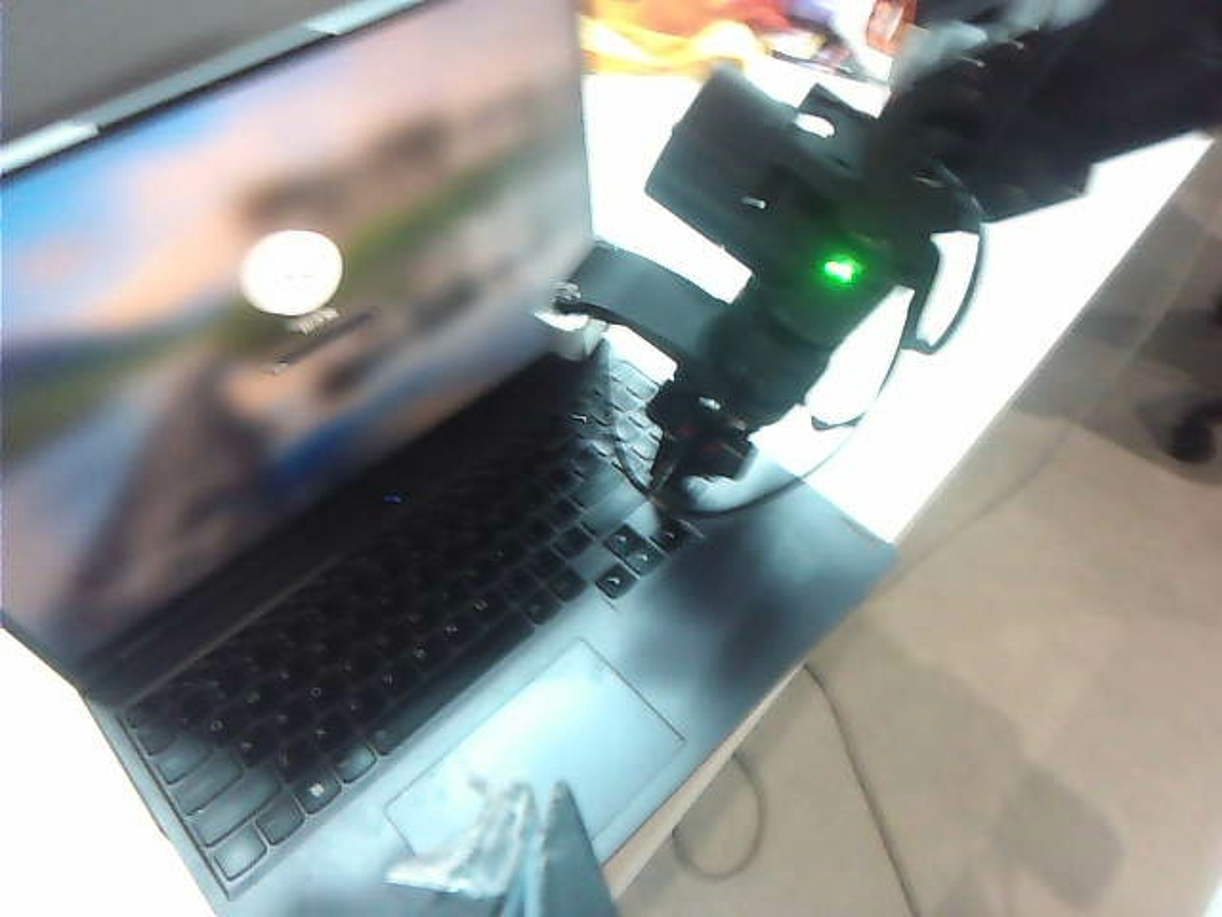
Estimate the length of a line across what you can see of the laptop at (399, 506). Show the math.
Actual span ≈ 34.9 cm
Endpoints: (157, 92), (605, 857)
Span in pixels = √((605 − 157)² + (857 − 92)²) = 887 px
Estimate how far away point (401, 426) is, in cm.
48.4
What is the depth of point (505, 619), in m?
0.452
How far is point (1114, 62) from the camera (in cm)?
25.4
